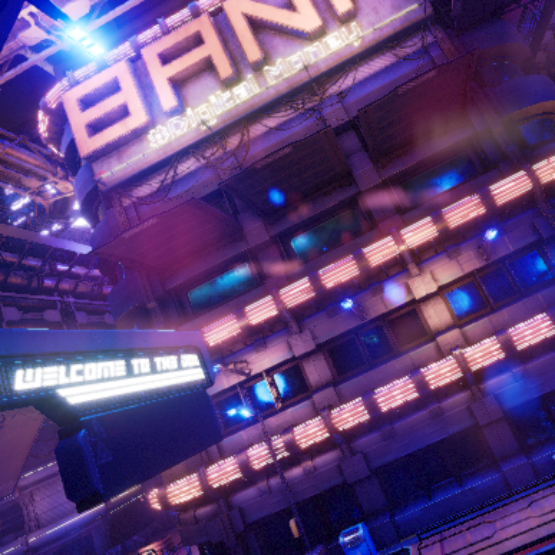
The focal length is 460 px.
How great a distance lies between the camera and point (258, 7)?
59.6 ft

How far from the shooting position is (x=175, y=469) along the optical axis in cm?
1900

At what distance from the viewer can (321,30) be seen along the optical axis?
17.5m

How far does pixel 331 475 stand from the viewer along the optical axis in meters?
16.9

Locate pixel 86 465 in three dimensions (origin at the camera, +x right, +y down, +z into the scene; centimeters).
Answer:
(-166, 164, 446)

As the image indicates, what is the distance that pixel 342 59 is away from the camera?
57.5 feet

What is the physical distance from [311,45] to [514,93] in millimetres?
8265

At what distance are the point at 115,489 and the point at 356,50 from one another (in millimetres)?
17460

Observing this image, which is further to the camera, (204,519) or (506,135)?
(204,519)

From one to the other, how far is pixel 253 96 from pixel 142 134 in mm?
5172

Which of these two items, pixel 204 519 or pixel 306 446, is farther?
pixel 204 519

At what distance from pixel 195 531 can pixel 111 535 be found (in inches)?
1200

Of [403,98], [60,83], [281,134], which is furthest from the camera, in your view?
[60,83]

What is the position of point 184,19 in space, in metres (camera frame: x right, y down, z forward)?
(-4.13, -11.72, 20.37)

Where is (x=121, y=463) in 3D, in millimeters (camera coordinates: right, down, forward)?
(-1476, 1779, 4830)

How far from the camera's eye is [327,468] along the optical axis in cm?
1697

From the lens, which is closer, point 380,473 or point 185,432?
point 185,432

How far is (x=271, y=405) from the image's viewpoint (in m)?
18.6

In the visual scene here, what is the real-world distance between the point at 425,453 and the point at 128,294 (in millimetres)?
13436

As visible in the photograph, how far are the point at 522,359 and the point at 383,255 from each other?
598 centimetres

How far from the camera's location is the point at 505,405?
15297 millimetres

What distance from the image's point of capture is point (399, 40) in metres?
17.3

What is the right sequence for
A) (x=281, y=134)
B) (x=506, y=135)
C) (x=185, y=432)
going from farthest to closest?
(x=281, y=134)
(x=506, y=135)
(x=185, y=432)
